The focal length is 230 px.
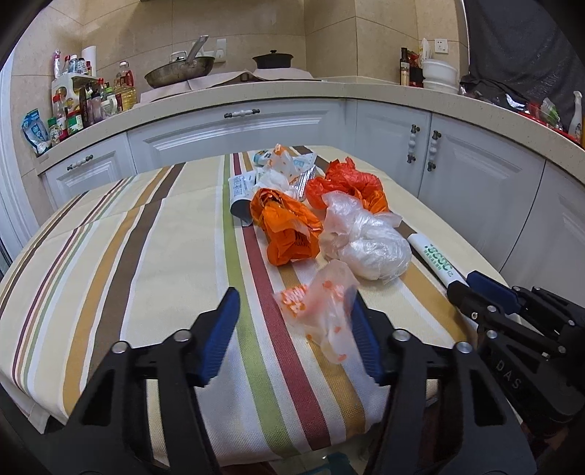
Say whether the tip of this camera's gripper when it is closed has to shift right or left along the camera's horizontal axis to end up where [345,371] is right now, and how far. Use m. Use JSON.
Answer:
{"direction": "right", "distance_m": 0.029}

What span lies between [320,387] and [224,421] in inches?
2.16

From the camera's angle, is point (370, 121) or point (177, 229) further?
point (370, 121)

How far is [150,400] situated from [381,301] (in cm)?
16.5

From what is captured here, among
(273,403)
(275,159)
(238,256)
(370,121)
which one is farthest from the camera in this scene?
(370,121)

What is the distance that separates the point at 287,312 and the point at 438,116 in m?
0.61

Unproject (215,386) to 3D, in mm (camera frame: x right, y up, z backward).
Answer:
(-44, -84, -100)

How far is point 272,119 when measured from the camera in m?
0.70

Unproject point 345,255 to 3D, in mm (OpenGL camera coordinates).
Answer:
(36, -14, -156)

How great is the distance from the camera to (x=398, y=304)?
14.3 cm

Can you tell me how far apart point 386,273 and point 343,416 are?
0.10m

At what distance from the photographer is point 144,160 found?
58.7 cm

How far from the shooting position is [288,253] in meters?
0.17

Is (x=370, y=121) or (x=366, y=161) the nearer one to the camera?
(x=370, y=121)

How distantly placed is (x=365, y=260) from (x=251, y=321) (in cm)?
8.6

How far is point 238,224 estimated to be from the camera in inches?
9.23

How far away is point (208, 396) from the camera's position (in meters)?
0.09

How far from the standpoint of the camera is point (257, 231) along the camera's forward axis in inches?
8.70

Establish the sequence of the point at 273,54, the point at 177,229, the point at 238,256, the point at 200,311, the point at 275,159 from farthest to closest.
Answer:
the point at 273,54 > the point at 275,159 > the point at 177,229 > the point at 238,256 > the point at 200,311

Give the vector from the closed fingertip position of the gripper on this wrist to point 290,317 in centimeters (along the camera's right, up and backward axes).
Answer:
(-0.2, -1.7, -0.8)

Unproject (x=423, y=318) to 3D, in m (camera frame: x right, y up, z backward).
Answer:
(0.089, -0.056, -0.130)

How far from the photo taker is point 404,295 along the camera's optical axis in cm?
14.8

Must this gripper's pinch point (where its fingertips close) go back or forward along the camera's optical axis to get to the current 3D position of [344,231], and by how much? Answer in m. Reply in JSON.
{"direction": "forward", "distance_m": 0.033}

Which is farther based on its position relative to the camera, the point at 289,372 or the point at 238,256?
the point at 238,256

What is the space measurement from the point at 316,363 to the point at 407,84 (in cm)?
111.3

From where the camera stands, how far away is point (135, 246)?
0.21 metres

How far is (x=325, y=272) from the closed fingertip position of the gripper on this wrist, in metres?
0.03
